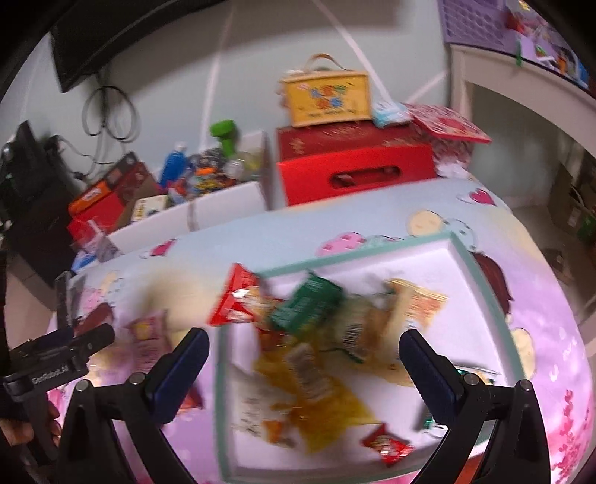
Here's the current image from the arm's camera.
camera range to point [141, 107] (centimeters) = 43.8
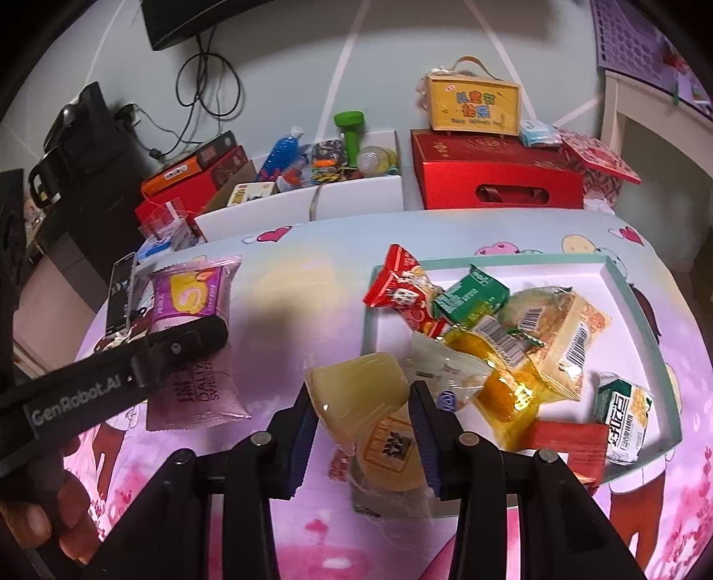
camera range to point [444, 348] (centimeters) = 18.7
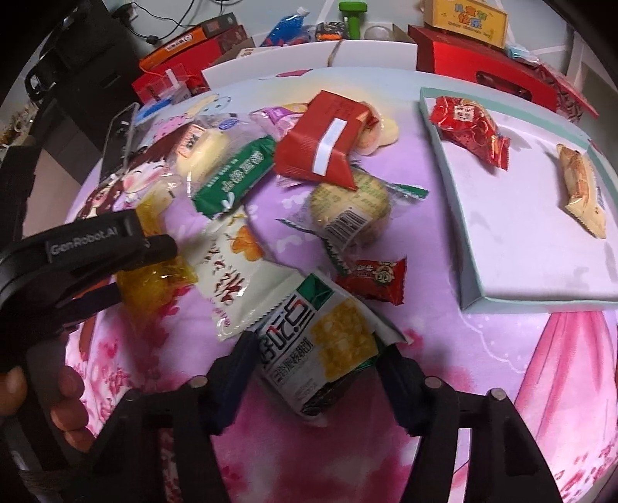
camera range to point [312, 155] (centimeters) = 13.1
